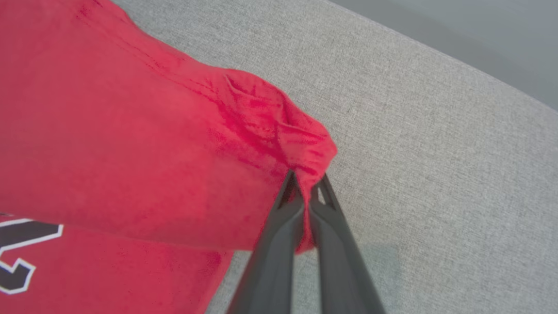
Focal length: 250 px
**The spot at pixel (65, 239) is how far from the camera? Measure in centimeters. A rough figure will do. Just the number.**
16

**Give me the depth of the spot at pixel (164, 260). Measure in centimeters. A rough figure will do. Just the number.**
16

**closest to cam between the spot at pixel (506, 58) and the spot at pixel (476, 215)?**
spot at pixel (476, 215)

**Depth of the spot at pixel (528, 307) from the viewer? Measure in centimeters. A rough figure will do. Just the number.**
17

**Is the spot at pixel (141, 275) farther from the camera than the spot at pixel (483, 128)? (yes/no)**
no

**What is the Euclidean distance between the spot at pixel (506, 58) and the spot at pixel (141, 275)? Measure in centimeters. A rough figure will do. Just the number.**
55

